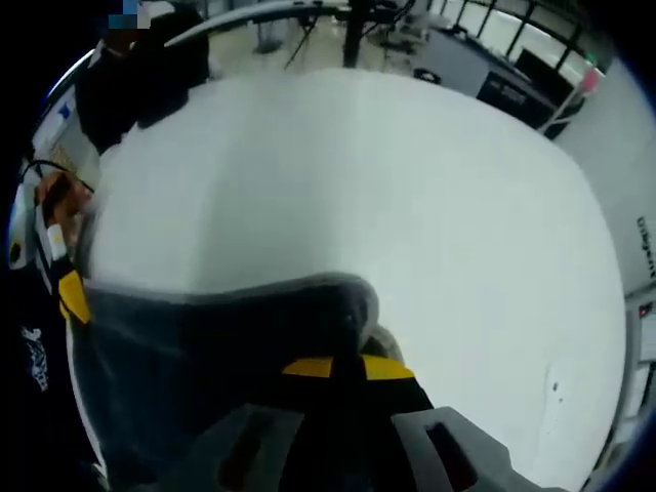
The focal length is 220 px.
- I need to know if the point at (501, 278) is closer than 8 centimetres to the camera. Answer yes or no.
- No.
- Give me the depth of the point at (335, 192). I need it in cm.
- Around 17 centimetres.
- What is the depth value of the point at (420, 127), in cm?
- Around 22 centimetres.
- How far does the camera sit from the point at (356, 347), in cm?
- Around 12 centimetres.
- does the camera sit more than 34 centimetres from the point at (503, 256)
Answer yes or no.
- No.
